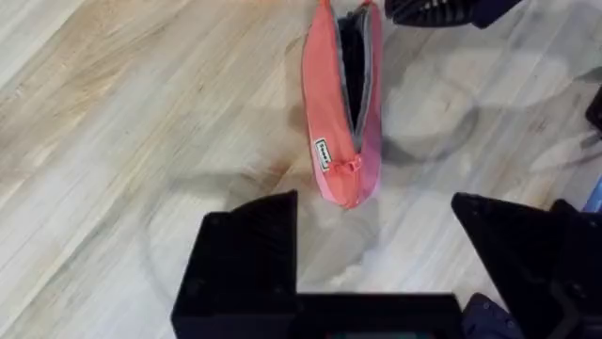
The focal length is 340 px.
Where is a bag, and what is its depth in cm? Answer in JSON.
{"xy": [333, 139], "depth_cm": 36.3}
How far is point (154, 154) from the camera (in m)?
0.41
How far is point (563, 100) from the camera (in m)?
0.49
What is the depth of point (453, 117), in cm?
46.3
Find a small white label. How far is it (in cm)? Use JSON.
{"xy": [324, 158], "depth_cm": 38.7}
